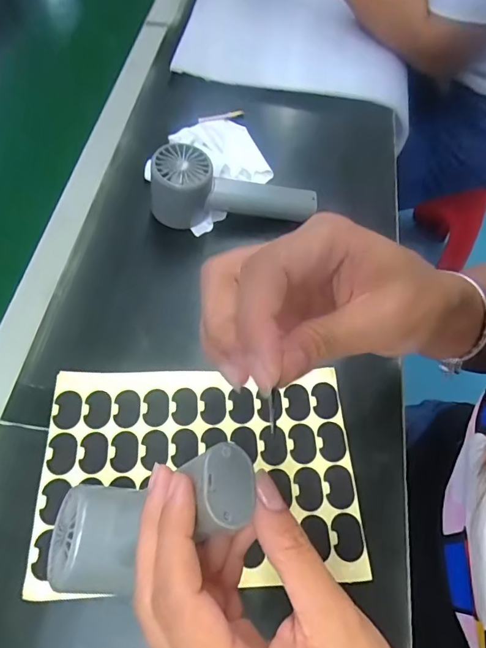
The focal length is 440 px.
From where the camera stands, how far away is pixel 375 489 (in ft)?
1.049

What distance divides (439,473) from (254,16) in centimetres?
63.4

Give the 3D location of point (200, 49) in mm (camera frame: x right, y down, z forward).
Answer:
(-72, -463, 740)

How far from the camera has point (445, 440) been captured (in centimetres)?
39.6

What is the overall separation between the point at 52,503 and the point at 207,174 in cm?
28.6

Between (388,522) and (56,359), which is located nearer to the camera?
(388,522)

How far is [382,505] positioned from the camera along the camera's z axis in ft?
1.035

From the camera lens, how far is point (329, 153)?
0.519m

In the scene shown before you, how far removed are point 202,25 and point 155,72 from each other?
0.790ft

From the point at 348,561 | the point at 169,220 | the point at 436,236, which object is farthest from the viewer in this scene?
the point at 436,236

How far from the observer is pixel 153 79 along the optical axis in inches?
20.80

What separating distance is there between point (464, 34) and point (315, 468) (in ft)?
1.730

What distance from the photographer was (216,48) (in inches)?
28.42

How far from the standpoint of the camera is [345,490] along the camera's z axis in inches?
12.24

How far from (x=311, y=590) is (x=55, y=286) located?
1.067 ft

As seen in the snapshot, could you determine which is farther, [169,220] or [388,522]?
[169,220]

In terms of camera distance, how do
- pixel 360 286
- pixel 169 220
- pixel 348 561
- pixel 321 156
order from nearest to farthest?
pixel 360 286 → pixel 348 561 → pixel 169 220 → pixel 321 156

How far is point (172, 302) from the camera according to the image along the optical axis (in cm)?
39.4

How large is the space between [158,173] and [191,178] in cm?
2.9

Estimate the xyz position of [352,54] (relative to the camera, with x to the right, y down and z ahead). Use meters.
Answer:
(0.155, -0.382, 0.622)

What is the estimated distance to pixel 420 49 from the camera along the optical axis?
56.3cm

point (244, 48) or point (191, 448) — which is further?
point (244, 48)

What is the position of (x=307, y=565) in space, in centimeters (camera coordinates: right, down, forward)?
(2.5, 9.2, 16.8)
